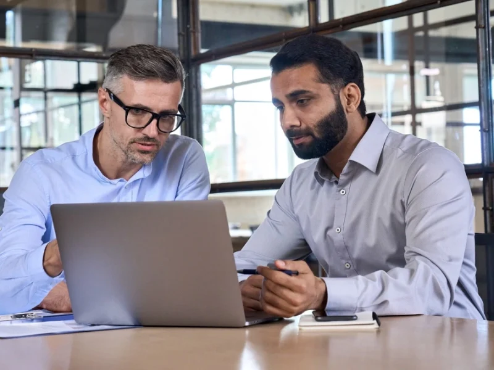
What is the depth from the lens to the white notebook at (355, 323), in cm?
133.5
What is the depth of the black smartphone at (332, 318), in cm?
138.2
